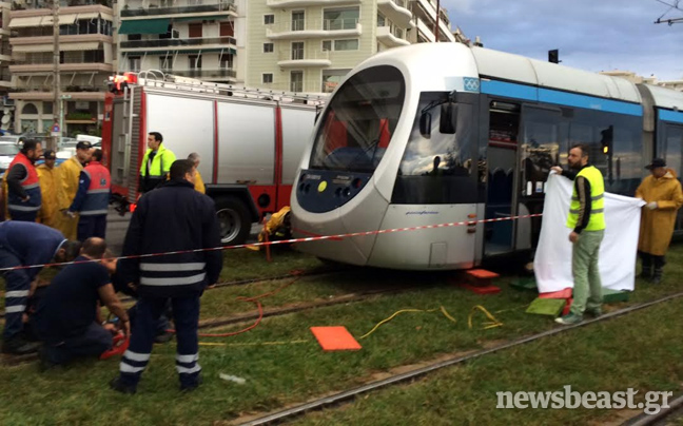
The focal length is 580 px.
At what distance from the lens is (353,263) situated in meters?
7.27

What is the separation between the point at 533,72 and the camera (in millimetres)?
8250

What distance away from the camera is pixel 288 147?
11109 millimetres

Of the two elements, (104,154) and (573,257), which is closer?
(573,257)

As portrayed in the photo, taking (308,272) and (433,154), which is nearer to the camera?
(433,154)

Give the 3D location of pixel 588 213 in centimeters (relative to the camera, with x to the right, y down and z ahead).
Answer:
(264, 1, 614)

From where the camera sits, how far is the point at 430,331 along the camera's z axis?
5844 millimetres

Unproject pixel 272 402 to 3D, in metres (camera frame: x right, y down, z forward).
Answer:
(-0.49, 1.36, 4.12)

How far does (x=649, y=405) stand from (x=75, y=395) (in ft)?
13.8

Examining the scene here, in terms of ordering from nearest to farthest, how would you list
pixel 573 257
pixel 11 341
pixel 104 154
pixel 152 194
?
pixel 152 194 → pixel 11 341 → pixel 573 257 → pixel 104 154

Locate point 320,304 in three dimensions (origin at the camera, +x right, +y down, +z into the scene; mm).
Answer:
(-245, 1086, 6852)

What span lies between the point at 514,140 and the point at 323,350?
14.6ft

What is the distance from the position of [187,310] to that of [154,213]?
2.47 ft

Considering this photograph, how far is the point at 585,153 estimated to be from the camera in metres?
6.38

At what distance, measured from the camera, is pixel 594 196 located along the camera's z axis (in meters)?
6.24

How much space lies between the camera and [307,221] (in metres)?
7.59

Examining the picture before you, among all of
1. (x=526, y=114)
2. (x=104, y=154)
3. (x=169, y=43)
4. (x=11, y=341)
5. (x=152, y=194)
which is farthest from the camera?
(x=169, y=43)

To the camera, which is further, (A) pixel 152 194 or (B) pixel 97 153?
(B) pixel 97 153

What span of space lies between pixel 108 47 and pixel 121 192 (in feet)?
176

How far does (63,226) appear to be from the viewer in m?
8.45

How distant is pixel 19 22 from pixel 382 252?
6630cm

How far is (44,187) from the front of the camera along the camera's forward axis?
8.08 meters

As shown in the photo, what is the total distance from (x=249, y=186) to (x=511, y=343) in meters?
6.26
